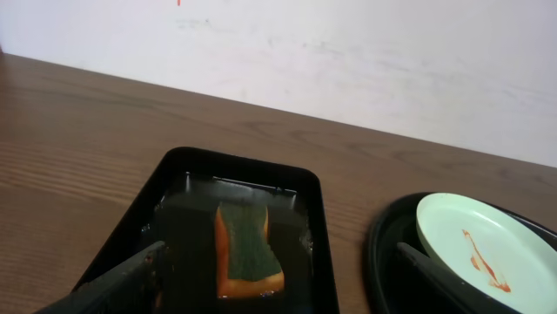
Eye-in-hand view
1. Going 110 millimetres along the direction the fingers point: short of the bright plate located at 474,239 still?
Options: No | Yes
Yes
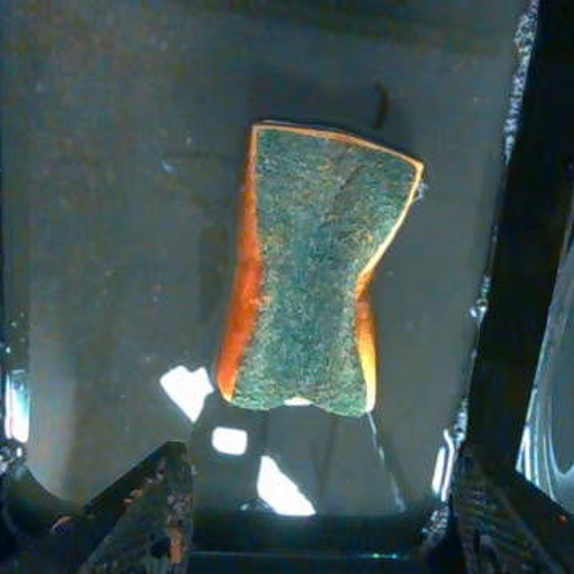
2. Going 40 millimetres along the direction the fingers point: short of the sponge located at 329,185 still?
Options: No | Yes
Yes
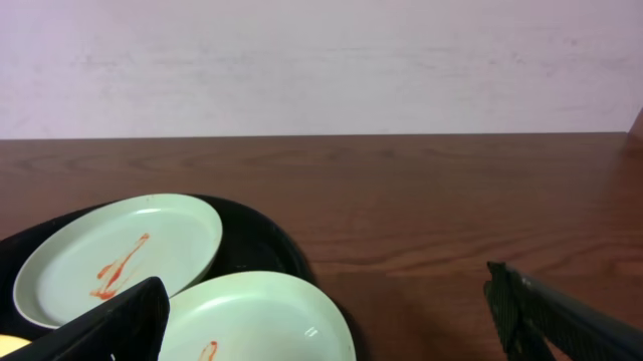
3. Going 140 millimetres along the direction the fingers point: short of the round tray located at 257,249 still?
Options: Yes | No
Yes
